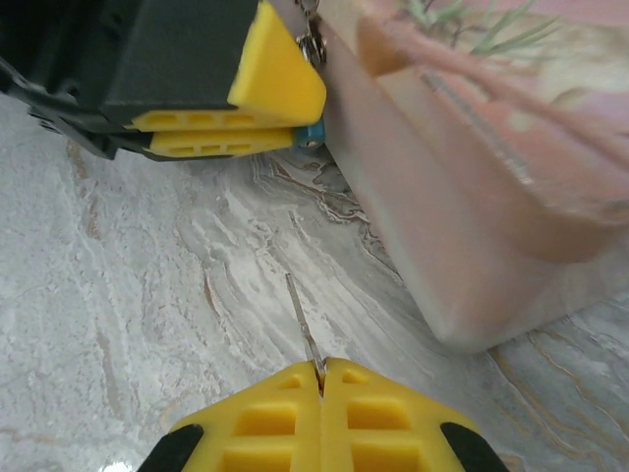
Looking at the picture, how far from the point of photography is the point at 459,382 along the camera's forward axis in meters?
0.152

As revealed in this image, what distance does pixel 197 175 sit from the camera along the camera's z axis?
0.234 metres

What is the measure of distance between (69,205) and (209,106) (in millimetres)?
178

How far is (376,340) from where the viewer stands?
0.166 meters

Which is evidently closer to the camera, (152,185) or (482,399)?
(482,399)

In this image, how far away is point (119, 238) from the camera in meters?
0.219

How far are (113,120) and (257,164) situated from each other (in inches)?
4.56

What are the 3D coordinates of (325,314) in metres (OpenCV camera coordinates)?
(0.005, 0.035, 0.176)

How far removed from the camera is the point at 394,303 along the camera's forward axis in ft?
0.567

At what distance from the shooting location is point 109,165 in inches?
9.91

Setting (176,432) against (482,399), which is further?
(482,399)

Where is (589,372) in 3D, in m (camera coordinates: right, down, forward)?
(0.105, 0.052, 0.146)

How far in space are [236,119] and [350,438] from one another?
0.350 ft

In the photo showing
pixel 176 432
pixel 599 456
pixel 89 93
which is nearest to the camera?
pixel 176 432

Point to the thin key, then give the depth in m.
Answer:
[301, 315], 0.177 m

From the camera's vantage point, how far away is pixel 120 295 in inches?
7.84

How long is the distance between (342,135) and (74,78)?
96mm

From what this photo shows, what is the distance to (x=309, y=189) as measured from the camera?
214mm
